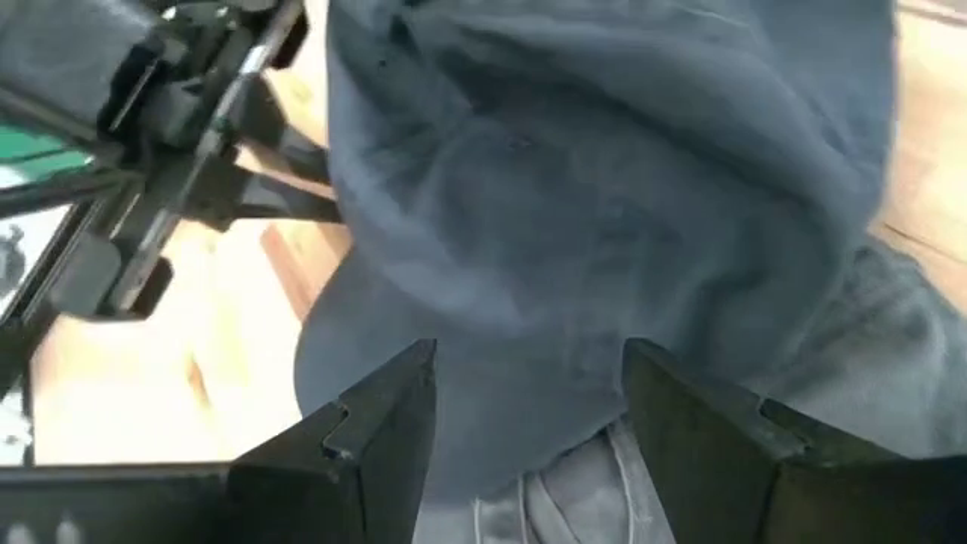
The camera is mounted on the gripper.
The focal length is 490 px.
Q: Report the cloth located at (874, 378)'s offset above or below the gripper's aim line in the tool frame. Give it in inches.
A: down 0.6
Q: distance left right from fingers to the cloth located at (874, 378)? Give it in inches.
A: right 3.5
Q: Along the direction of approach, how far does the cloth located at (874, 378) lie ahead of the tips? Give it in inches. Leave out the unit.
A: 0.6
